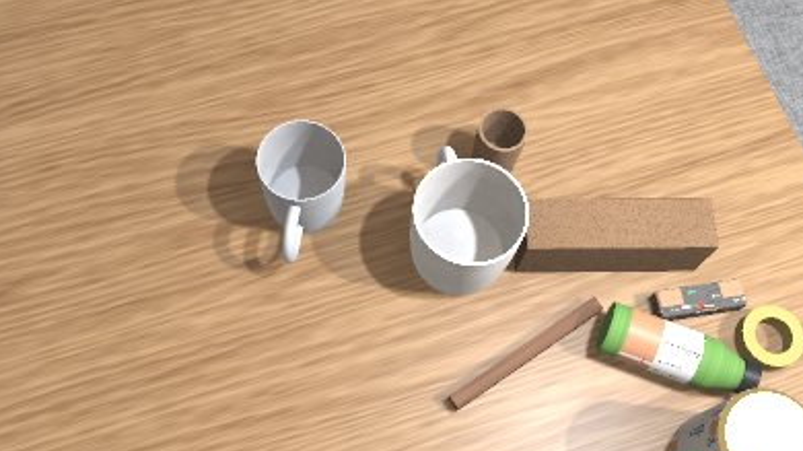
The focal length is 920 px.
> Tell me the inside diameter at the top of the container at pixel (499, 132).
3.7 cm.
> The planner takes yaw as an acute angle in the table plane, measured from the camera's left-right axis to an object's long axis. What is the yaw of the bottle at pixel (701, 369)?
20 deg.
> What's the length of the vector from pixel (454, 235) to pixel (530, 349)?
12.0 cm.
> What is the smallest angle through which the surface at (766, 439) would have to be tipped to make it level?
0 deg.
